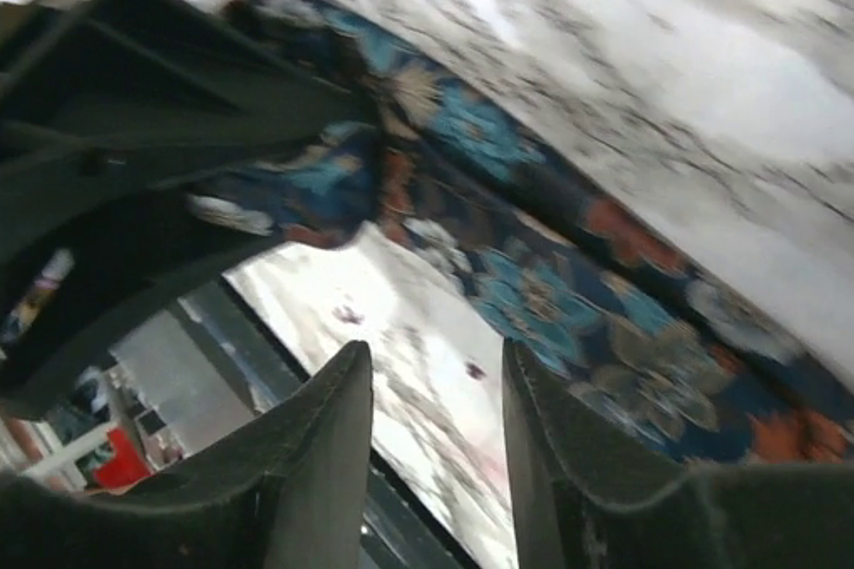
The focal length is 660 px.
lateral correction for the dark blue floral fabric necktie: right
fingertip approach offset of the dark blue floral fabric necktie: 9 millimetres
